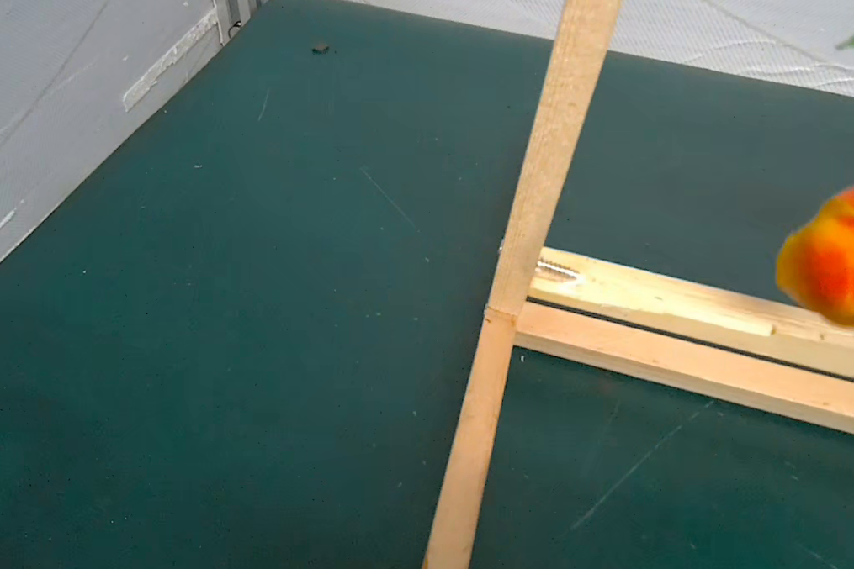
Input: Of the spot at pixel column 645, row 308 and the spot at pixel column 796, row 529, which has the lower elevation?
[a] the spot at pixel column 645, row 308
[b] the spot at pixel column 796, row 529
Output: [b] the spot at pixel column 796, row 529
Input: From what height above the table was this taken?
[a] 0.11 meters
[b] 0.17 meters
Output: [b] 0.17 meters
